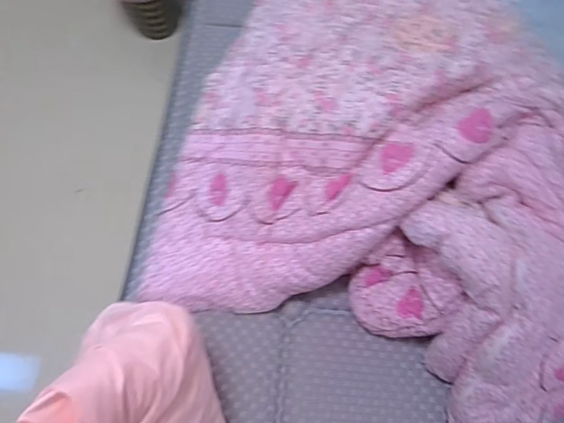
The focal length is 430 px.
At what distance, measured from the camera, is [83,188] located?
1754mm

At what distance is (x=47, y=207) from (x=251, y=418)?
1.297 meters

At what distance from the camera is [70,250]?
174.6 centimetres

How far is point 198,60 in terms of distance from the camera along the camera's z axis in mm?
1165

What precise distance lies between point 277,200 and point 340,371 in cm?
37.2

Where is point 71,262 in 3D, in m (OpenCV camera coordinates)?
(-0.800, 0.208, 1.743)

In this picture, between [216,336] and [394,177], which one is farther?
[216,336]

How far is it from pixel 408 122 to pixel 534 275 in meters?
0.354

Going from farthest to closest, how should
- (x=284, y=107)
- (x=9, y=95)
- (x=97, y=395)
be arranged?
1. (x=9, y=95)
2. (x=284, y=107)
3. (x=97, y=395)

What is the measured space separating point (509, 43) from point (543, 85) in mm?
121

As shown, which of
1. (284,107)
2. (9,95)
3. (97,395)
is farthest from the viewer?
(9,95)

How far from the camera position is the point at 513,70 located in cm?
83.0

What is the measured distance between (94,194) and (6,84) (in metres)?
0.464

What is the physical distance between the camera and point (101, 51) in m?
1.727

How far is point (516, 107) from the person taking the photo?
74.4cm

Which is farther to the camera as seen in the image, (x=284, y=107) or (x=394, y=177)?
(x=284, y=107)

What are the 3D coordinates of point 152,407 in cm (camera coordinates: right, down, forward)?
(-15.5, 24.0, 52.1)

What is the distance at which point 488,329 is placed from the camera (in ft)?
2.245

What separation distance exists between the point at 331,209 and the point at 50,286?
1.376 meters

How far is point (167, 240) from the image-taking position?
92.3 cm

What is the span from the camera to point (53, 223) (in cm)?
173.9

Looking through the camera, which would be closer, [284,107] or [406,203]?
[406,203]

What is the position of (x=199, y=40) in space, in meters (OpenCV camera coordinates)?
(-0.204, -0.433, 1.193)
